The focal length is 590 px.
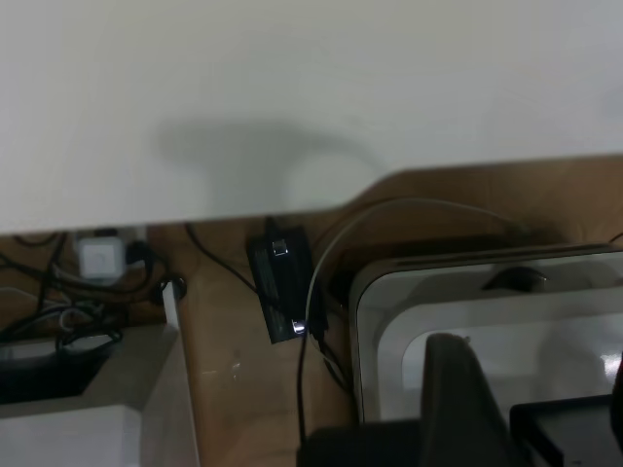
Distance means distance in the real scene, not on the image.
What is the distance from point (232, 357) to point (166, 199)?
881 mm

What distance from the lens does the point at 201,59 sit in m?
0.40

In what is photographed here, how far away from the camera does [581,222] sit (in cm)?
126.1

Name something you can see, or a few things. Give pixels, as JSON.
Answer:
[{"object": "white rounded housing", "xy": [467, 311]}, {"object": "black box", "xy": [282, 292]}]

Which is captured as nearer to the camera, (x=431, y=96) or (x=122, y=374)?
(x=431, y=96)

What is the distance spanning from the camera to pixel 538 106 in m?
0.42

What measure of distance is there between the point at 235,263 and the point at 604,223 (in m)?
0.78

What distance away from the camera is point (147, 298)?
119.5 centimetres

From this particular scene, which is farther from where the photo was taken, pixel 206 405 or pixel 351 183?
pixel 206 405

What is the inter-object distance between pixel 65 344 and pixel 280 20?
0.91 meters

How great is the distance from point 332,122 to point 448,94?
82mm

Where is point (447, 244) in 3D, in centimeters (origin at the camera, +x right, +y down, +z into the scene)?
(26.9, 0.9, 124.4)

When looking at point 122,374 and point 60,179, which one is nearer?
point 60,179

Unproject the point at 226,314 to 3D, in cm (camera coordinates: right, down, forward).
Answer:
(-18.9, 15.3, 122.7)

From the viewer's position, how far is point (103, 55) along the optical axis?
0.39 metres

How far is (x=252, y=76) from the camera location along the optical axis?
399 millimetres

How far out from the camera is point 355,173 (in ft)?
1.37

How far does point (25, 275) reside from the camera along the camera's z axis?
114.9cm
